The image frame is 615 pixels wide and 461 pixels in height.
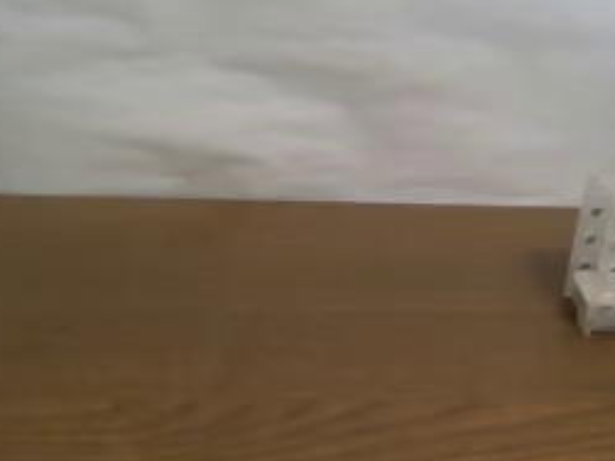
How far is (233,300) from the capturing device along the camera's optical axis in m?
0.50

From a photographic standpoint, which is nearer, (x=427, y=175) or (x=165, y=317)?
(x=165, y=317)

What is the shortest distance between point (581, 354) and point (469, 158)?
222 millimetres

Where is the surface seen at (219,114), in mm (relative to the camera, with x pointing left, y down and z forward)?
(66, -87, 617)

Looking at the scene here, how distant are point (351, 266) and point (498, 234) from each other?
127 mm

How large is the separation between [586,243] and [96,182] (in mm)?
379

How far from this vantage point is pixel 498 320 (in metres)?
0.48

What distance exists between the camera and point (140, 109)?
61.7 cm

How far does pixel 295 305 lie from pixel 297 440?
0.13m

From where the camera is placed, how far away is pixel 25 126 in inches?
24.50

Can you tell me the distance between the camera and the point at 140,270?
1.751 ft

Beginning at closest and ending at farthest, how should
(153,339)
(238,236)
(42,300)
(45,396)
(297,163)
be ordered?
1. (45,396)
2. (153,339)
3. (42,300)
4. (238,236)
5. (297,163)

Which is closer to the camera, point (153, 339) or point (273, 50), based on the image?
point (153, 339)

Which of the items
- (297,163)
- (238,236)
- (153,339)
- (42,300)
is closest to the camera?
(153,339)

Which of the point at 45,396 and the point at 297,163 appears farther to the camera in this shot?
the point at 297,163

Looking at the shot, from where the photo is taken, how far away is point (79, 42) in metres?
0.59

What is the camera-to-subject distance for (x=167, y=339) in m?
0.46

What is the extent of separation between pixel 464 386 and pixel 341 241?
0.18 meters

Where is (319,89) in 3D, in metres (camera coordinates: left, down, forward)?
(-0.010, -0.105, 0.608)

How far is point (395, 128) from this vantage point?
0.62 meters

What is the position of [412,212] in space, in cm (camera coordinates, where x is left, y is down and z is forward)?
(-8.4, -1.4, 63.4)

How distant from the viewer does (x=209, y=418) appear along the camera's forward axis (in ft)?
1.29

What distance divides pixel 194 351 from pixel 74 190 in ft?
0.83
